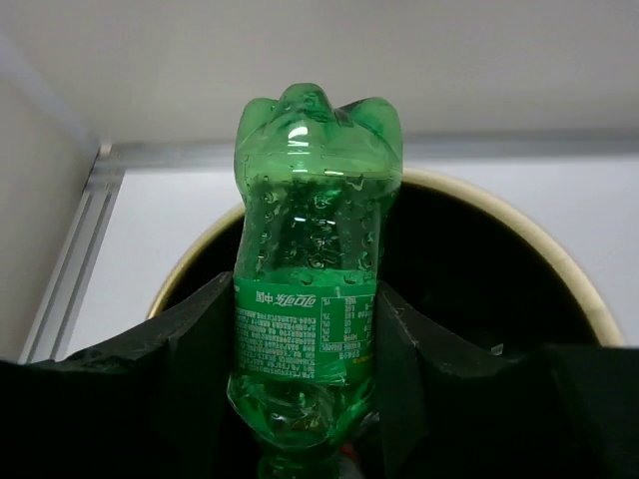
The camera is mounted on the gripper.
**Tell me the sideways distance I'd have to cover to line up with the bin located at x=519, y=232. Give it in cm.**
right by 11.0 centimeters

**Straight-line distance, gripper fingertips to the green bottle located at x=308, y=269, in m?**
~0.027 meters

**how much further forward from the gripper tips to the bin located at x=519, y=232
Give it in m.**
~0.053 meters

